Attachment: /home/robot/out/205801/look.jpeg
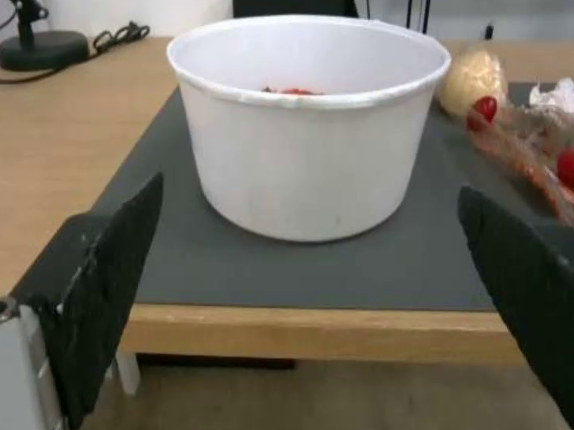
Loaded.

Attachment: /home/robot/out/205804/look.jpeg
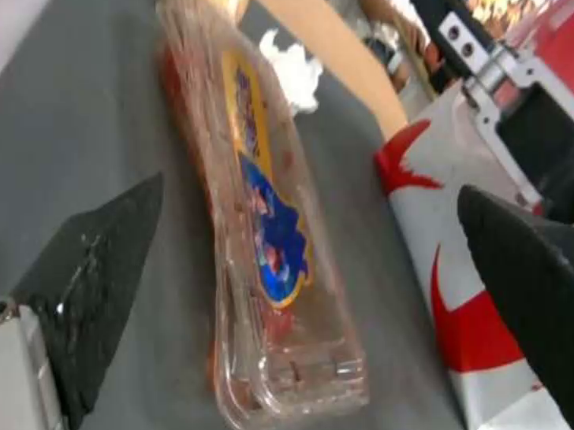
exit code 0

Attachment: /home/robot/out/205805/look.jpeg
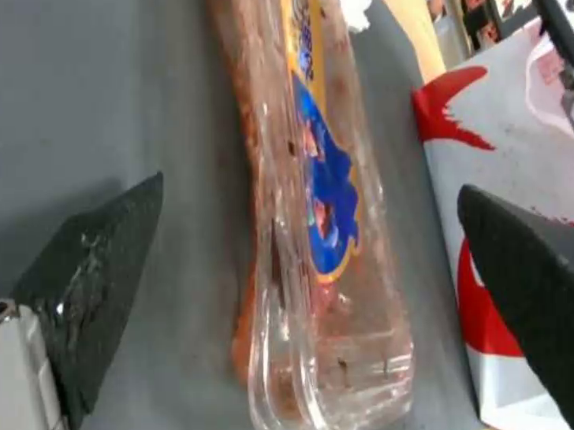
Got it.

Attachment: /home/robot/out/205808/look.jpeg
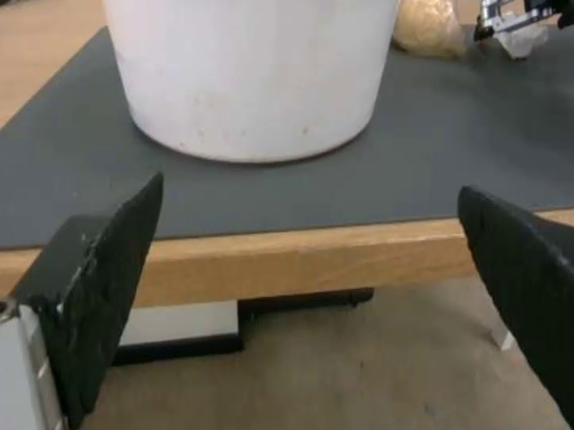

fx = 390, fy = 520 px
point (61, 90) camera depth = 31.6 centimetres
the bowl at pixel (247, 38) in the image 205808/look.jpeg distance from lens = 19.0 centimetres
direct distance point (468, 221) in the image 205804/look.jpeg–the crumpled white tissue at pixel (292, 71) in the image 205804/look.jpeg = 25.4 centimetres
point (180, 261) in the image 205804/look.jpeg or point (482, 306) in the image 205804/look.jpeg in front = Point (180, 261) in the image 205804/look.jpeg
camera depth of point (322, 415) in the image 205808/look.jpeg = 105.7 centimetres
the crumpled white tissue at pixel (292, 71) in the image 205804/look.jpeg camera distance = 34.8 centimetres
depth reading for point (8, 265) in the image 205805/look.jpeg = 9.5 centimetres
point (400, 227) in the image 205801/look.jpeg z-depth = 30.4 centimetres
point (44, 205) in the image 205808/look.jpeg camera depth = 20.0 centimetres
